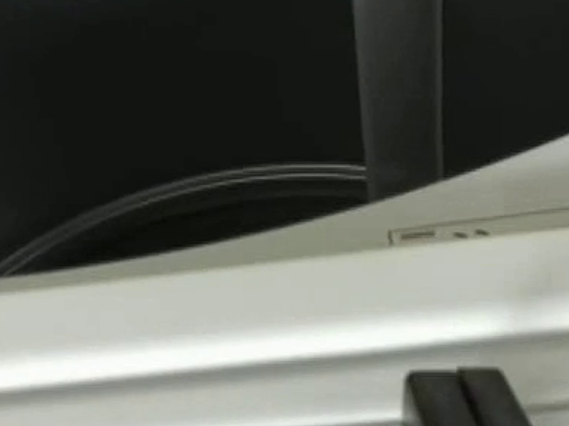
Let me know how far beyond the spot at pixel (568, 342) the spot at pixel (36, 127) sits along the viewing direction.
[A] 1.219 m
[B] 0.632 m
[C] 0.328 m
B
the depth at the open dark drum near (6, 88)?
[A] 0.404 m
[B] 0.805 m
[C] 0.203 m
B
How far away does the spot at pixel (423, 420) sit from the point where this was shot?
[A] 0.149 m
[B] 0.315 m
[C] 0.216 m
A
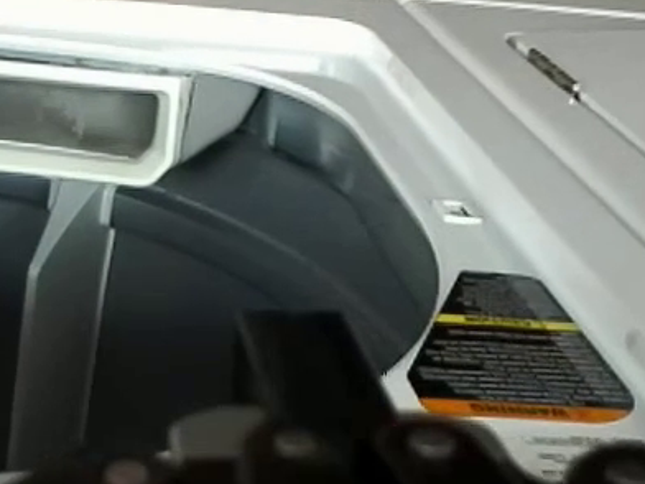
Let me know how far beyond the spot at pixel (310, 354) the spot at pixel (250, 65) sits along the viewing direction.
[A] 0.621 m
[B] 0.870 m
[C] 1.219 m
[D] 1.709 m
A
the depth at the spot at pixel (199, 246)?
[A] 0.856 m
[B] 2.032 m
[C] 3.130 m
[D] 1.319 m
A
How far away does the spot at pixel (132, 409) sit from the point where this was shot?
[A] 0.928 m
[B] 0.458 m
A
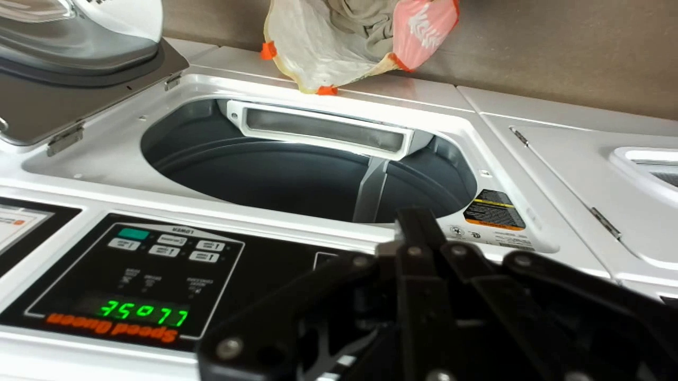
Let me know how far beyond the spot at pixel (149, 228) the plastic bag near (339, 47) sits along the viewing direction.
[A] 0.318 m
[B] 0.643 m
B
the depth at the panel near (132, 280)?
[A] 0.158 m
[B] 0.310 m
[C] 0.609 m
B
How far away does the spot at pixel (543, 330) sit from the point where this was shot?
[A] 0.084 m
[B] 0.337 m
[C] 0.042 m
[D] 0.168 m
A
